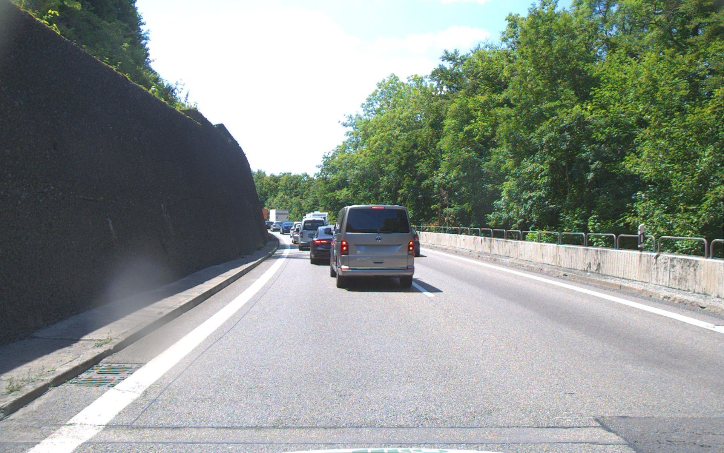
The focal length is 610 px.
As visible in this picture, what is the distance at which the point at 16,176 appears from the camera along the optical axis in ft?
26.5

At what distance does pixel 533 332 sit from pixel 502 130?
81.6 feet

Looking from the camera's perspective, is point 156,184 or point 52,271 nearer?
point 52,271

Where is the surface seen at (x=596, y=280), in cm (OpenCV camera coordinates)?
(598, 143, 1593)

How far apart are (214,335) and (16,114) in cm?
408

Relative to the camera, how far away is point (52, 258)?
843 centimetres

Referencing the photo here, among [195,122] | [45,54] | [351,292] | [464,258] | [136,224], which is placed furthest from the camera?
[464,258]

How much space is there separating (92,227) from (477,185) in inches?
1427

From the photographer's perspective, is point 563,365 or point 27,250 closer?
point 563,365

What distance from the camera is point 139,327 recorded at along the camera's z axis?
8.18 m

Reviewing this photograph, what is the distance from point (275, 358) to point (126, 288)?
202 inches

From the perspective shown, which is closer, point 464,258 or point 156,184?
point 156,184

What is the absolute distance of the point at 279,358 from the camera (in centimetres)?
697

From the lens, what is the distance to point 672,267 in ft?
45.7

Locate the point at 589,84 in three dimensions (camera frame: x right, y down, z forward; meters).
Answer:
(11.36, -6.76, 31.26)

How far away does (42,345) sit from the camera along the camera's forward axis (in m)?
6.99

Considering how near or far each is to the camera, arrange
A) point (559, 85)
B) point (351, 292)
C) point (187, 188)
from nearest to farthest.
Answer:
1. point (351, 292)
2. point (187, 188)
3. point (559, 85)

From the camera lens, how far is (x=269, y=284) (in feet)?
51.1

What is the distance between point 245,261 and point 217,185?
3.43m

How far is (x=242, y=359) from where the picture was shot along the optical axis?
681 cm

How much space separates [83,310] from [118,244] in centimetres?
243

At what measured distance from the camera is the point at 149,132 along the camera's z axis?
15.6 meters

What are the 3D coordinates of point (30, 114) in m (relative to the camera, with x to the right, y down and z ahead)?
(-5.01, -1.53, 9.04)
